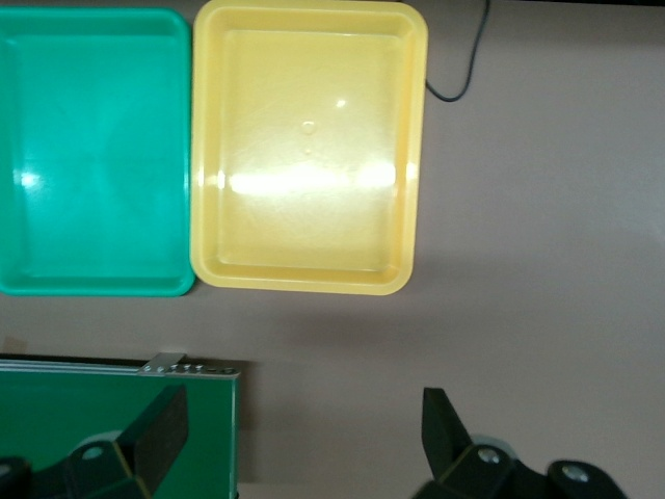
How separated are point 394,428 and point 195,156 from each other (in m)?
0.422

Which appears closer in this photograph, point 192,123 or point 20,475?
point 20,475

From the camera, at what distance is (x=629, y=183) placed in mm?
492

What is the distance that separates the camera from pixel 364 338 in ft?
1.682

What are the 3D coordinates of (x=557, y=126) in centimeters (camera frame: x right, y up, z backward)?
(27.1, 15.2, -48.7)

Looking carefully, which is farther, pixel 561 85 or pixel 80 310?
pixel 80 310

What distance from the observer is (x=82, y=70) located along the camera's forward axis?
0.486m

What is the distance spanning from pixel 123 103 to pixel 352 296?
0.370 m

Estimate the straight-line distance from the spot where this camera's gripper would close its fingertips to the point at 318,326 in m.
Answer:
0.350

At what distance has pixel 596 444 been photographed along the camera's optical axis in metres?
0.523

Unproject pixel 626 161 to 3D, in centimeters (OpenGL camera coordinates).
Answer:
(35.8, 11.0, -49.0)

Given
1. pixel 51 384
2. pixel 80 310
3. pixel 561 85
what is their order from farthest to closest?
pixel 80 310, pixel 561 85, pixel 51 384

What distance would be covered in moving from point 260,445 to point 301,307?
195mm

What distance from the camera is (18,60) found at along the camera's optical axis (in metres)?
0.485

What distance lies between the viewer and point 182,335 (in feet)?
1.689

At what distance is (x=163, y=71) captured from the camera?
48.5 cm

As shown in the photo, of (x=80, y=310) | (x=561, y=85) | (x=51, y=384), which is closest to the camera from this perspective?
(x=51, y=384)

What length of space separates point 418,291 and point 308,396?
0.197 metres

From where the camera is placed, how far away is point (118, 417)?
454mm

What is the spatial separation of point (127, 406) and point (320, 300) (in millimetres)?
252

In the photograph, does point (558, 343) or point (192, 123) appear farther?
point (558, 343)

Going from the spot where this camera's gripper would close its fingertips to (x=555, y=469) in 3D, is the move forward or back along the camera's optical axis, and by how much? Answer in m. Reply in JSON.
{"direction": "back", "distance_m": 0.066}

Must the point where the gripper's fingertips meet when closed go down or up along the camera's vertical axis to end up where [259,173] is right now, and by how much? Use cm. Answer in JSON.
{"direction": "up", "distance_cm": 15.6}

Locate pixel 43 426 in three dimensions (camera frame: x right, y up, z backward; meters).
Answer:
(-0.333, -0.200, -0.455)

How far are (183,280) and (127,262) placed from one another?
8.3 centimetres

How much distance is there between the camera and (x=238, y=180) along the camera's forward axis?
0.496 m

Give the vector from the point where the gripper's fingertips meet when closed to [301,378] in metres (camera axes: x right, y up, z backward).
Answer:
(-0.032, -0.105, -0.355)
